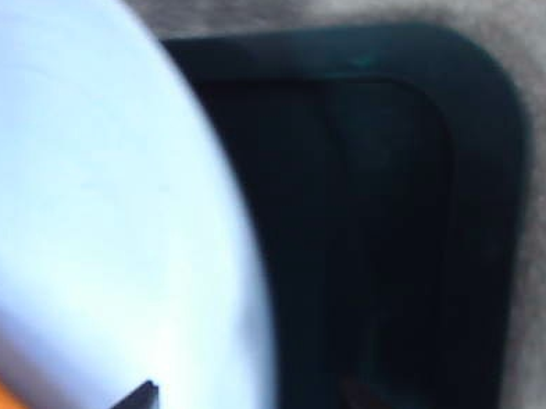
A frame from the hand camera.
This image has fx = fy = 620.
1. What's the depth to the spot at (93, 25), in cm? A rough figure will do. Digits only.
15
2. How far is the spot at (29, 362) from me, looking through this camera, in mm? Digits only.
171
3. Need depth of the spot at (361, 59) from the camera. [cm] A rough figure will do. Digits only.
13
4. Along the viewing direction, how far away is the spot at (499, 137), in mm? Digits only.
119
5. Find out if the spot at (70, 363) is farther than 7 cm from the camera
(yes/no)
Yes.
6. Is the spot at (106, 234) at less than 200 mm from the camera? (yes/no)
Yes.
